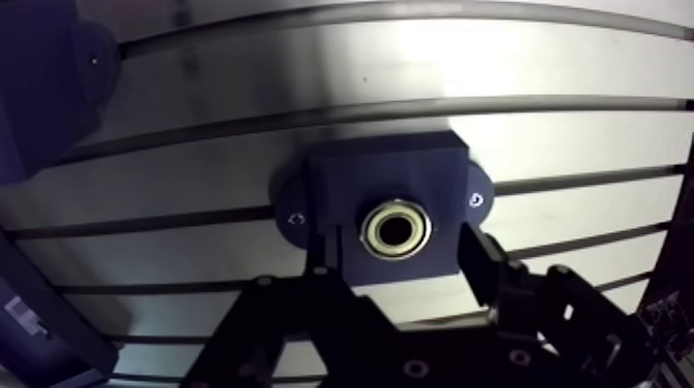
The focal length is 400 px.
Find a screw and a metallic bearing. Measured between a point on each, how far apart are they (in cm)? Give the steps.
Screw: pixel (297, 219), depth ≈ 20.8 cm
Metallic bearing: pixel (396, 225), depth ≈ 18.9 cm
Gap in the image plane ≈ 4.9 cm
Depth gap = 20.8 − 18.9 = 1.9 cm
Total distance = √(gap in the image plane² + depth gap²) = √(4.9² + 1.9²) = 5.3 cm
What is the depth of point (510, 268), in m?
0.13
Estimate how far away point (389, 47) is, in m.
0.18
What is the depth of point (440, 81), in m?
0.18
